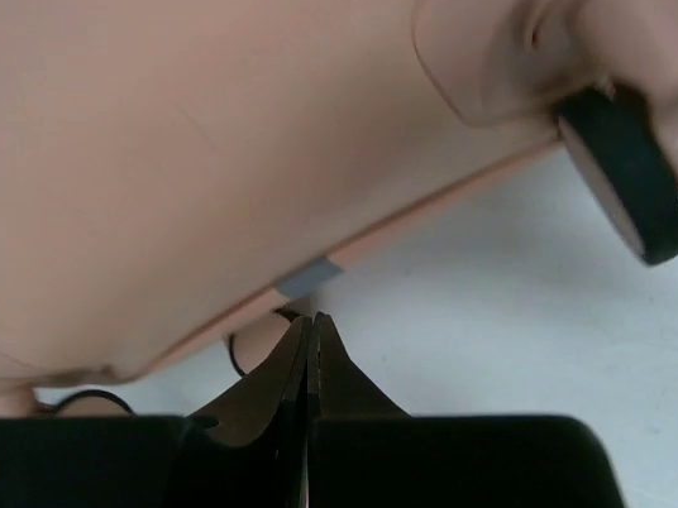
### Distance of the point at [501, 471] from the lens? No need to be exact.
Approximately 31 mm.

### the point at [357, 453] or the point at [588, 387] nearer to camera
The point at [357, 453].

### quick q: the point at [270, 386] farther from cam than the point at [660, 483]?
No.

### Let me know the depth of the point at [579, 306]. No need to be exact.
Approximately 310 mm.

